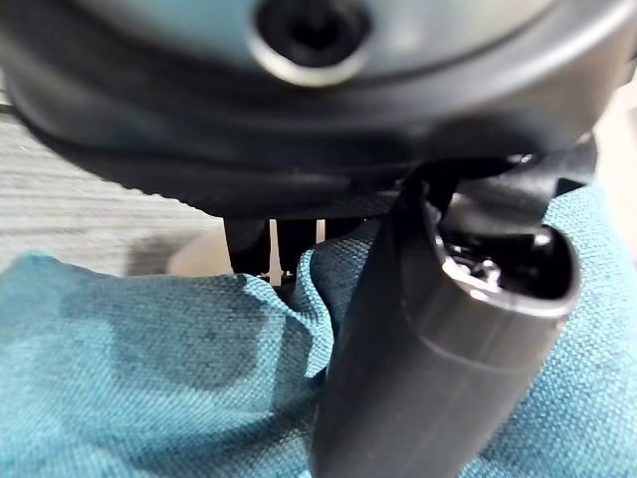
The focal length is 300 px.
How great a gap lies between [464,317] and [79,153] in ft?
0.294

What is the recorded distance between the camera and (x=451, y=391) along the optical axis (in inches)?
3.09

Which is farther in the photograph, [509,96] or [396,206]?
[396,206]

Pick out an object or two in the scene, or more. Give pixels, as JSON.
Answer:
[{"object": "cloth", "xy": [180, 388]}]

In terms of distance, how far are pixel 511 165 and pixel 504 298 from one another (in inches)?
1.12

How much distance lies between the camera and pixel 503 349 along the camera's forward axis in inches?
2.67

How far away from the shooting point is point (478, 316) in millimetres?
67

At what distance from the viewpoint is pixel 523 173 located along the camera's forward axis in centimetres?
6.6

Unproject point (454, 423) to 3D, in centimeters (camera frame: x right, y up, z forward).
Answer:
(3.2, -4.6, 8.1)

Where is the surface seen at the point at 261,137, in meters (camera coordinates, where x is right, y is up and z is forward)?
(-0.013, 0.021, 0.056)

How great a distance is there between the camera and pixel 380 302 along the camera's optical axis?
0.263 ft

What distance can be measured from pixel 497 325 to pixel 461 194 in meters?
0.030

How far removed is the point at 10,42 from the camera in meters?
0.045

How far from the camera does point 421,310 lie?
74 millimetres

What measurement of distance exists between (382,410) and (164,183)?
0.255ft

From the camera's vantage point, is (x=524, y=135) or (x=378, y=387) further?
(x=378, y=387)

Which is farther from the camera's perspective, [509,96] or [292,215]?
[292,215]

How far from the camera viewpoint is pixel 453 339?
7.3 cm
